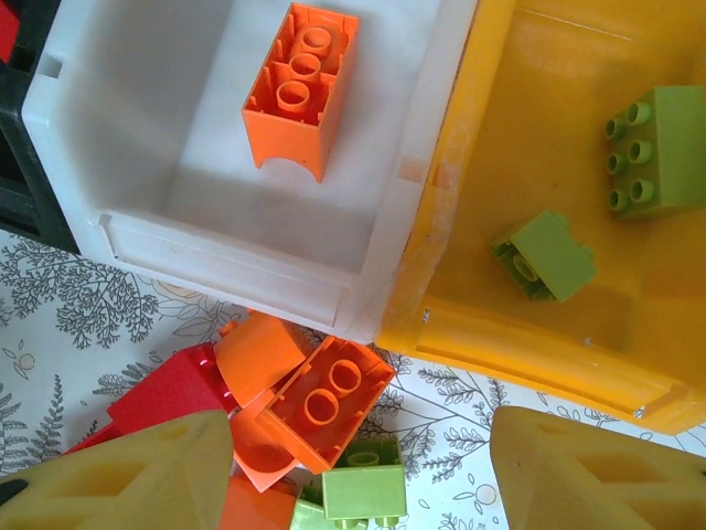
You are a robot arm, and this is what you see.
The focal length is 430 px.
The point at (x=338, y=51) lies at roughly eighteen centimetres from the camera.
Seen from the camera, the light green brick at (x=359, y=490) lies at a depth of sixteen centimetres.
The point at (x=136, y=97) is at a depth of sixteen centimetres.
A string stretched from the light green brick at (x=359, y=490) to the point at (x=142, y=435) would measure eleven centimetres.
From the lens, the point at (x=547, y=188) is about twenty centimetres away.
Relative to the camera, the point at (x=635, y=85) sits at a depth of twenty centimetres.
